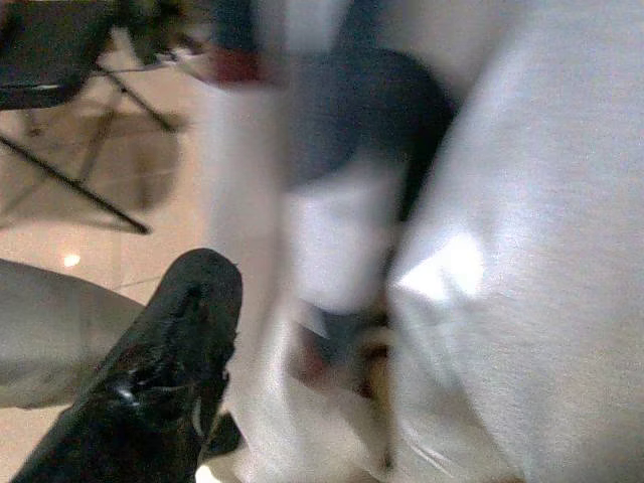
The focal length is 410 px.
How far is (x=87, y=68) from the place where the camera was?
836mm

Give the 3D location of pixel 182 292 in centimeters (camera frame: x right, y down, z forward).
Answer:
(-2.6, 1.0, 7.7)

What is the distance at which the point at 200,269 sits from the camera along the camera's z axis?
8.6 centimetres

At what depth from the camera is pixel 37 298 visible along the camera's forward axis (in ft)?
0.97

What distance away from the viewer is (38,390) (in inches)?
11.83

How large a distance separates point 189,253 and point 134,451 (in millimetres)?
45

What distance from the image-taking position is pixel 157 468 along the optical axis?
0.202ft

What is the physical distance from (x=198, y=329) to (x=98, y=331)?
0.31 meters

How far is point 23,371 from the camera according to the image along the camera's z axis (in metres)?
0.29

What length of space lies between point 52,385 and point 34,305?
0.06m

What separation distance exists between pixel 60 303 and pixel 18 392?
0.218ft

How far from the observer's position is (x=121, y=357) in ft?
0.21

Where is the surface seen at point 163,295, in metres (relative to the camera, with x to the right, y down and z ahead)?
(-0.030, 0.011, 0.077)

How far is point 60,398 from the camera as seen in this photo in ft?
1.04

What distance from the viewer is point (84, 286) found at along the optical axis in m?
0.34

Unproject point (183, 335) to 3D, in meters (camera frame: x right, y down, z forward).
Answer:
(-0.024, 0.017, 0.070)
